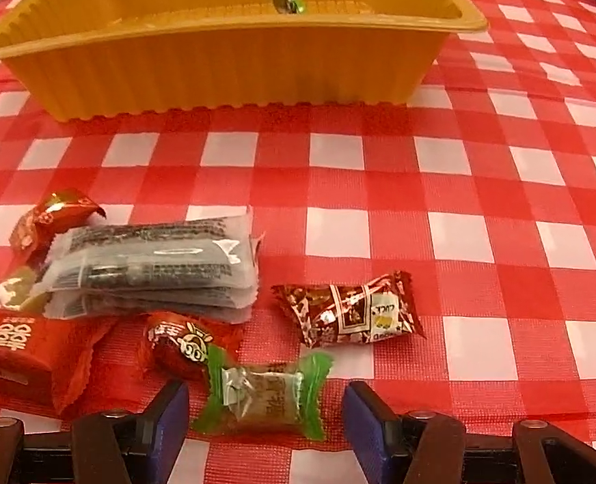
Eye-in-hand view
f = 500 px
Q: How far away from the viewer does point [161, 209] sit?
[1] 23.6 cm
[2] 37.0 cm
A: [1] 23.6 cm
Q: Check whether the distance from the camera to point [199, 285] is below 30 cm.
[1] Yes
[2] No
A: [1] Yes
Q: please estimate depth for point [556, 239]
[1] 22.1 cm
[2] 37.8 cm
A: [1] 22.1 cm
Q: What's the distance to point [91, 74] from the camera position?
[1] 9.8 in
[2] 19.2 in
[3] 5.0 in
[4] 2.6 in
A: [1] 9.8 in
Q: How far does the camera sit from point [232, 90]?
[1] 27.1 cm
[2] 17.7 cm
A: [1] 27.1 cm
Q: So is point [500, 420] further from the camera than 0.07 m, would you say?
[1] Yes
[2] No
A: [1] Yes
